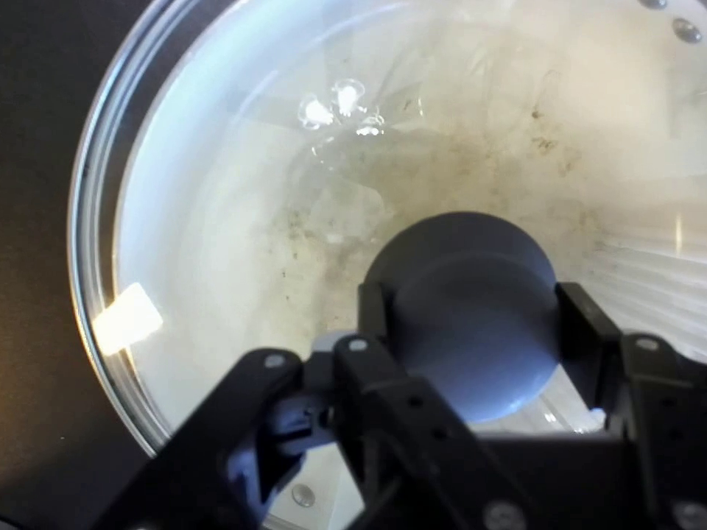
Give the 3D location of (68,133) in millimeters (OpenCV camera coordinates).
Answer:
(-137, -63, 266)

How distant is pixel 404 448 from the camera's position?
0.284ft

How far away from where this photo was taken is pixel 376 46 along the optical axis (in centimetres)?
24.2

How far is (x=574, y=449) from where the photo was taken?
93 millimetres

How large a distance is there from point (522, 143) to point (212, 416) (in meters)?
0.208

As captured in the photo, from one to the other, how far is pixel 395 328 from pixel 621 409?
0.064 meters

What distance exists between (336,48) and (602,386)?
180 mm

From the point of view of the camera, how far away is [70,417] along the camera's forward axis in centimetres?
31.4

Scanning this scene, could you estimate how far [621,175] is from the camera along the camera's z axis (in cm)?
25.5

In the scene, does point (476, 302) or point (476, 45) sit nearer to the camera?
point (476, 302)

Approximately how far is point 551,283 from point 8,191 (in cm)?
26.2

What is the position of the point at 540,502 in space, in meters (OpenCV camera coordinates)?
(0.029, 0.037, 0.082)

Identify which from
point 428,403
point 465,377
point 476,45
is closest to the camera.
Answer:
point 428,403

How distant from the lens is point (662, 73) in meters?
0.228

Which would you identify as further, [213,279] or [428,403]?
[213,279]

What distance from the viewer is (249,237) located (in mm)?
270

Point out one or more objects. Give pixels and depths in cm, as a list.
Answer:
- dark knob [473, 331]: 15.3 cm

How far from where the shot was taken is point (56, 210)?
0.278 m
